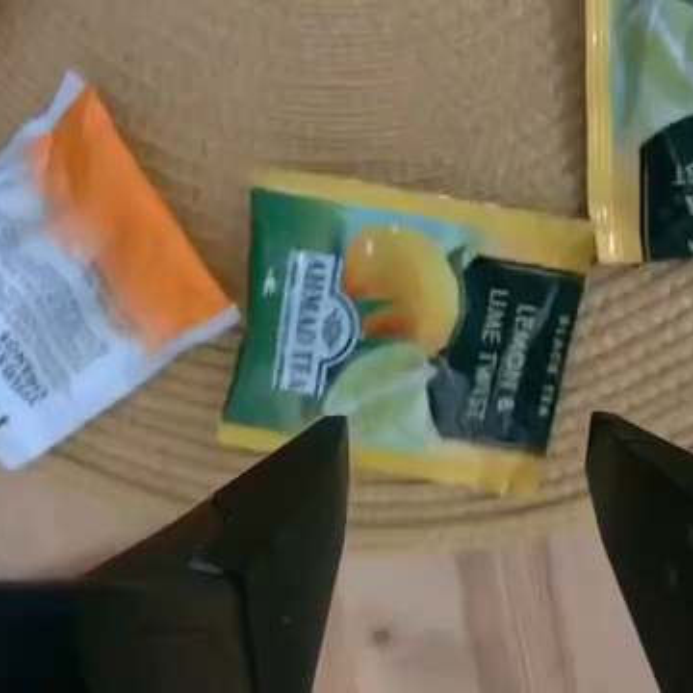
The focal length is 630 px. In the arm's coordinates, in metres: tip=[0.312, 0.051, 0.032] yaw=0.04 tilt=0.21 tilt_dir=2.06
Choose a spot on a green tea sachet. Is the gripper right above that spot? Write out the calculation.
Green tea sachet: pixel (416, 287)
Going straight down, the gripper lands at: (481, 396)
Error right in the image ≈ -0.015 m
Error up in the image ≈ 0.025 m
Image right, in the arm's axes = (cos(yaw), sin(yaw)) = (cos(0.04), sin(0.04)) = (0.999, 0.040)
Image up, in the arm's axes = (-sin(yaw), cos(yaw)) = (-0.040, 0.999)
Move = error right × image right + error up × image up = -0.015 × (0.999, 0.040) + 0.025 × (-0.040, 0.999) = (-0.016, 0.024) m
Goal = tip + move = (0.312, 0.051) + (-0.016, 0.024) = (0.296, 0.075) m
Length of the move = √((-0.016)² + 0.024²) = 0.029 m
Lined up (within 0.02 m)? 0.029 ≥ 0.02, so no
